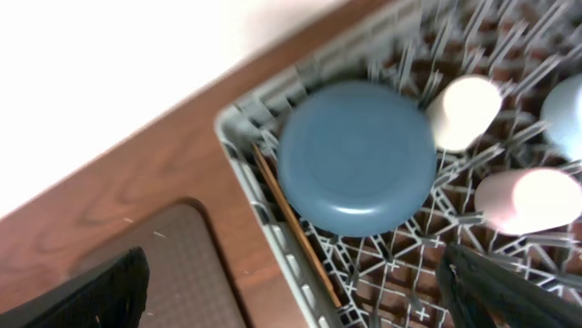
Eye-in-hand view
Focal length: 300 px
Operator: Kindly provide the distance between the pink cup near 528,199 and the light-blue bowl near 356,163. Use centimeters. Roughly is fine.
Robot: 17 cm
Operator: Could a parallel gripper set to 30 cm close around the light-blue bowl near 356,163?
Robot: yes
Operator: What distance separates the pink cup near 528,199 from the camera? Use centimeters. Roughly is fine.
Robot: 28 cm
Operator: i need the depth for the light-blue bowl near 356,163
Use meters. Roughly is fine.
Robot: 0.33 m
